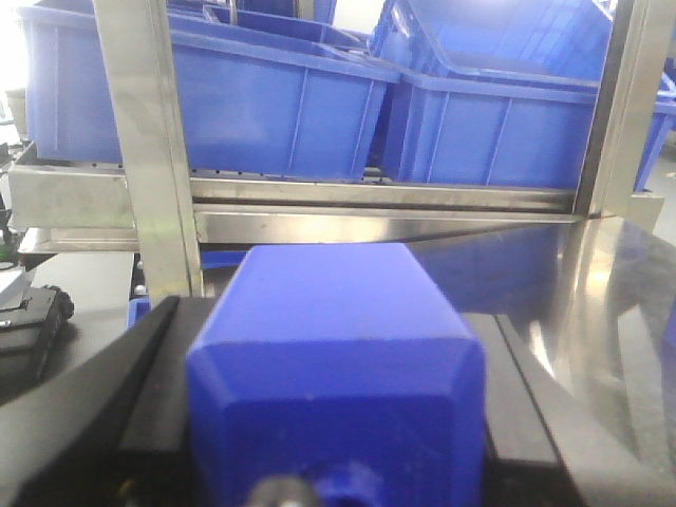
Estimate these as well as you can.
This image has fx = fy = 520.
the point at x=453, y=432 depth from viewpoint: 66 mm
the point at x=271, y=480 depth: 69 mm
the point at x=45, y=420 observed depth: 69 mm
